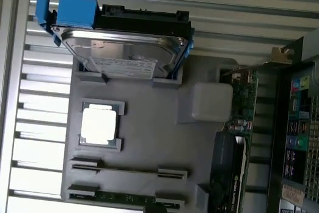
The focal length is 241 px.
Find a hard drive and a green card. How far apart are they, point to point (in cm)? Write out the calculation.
Hard drive: pixel (124, 46), depth ~ 18.5 cm
Green card: pixel (234, 157), depth ~ 24.0 cm
Offset across the image ~ 14.2 cm
Depth offset = 24.0 - 18.5 = 5.5 cm
Total distance = sqrt(offset across the image**2 + depth offset**2) = sqrt(14.2**2 + 5.5**2) = 15.2 cm
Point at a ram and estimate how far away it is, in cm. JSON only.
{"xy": [124, 198], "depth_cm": 30.7}
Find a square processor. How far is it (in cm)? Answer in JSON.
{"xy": [99, 124], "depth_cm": 30.4}
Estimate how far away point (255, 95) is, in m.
0.235
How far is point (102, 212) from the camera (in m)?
0.321
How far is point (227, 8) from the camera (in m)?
0.324
